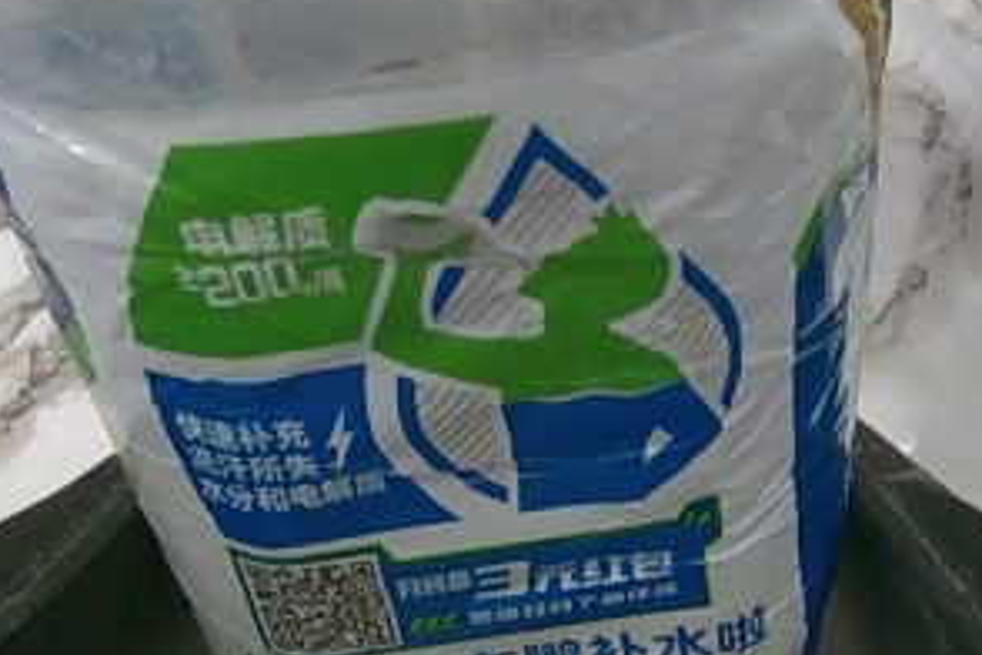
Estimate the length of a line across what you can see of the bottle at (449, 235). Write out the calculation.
Real size ≈ 5.4 cm
Opposite edges: (18, 235), (866, 235)
Size in the image = 866 - 18 = 848 px
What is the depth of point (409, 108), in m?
0.07
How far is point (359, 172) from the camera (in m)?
0.07
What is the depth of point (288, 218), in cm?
7.4
